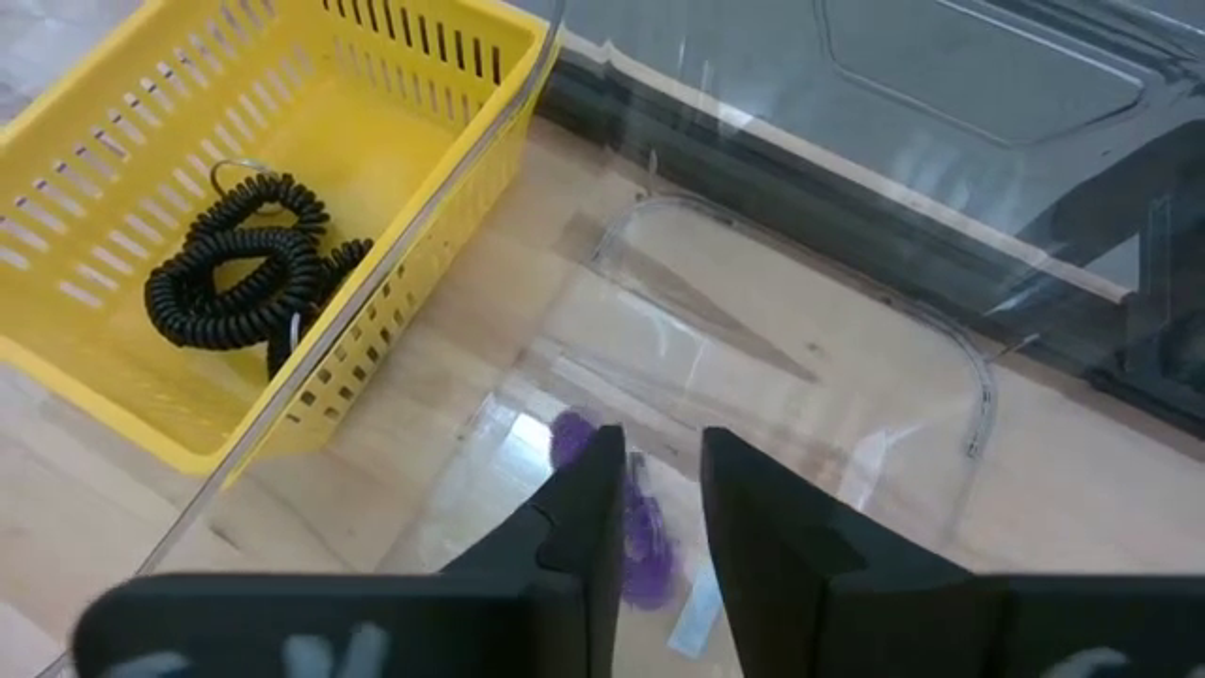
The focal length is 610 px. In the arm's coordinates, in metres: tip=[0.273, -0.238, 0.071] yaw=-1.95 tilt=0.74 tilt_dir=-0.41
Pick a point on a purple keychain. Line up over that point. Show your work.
Purple keychain: pixel (641, 537)
Going straight down, the gripper lands at: (634, 504)
Offset right in the image ≈ 0.002 m
Offset up in the image ≈ -0.010 m
Image right, in the arm's axes = (cos(yaw), sin(yaw)) = (cos(-1.95), sin(-1.95)) = (-0.370, -0.929)
Image up, in the arm's axes = (-sin(yaw), cos(yaw)) = (0.929, -0.370)
Move = offset right × image right + offset up × image up = 0.002 × (-0.370, -0.929) + (-0.010) × (0.929, -0.370) = (-0.010, 0.002) m
Target = tip + move = (0.273, -0.238) + (-0.010, 0.002) = (0.263, -0.236) m
Distance to move = √((-0.010)² + 0.002²) = 0.010 m
Lined up already (within 0.02 m)? 0.010 < 0.02, so yes
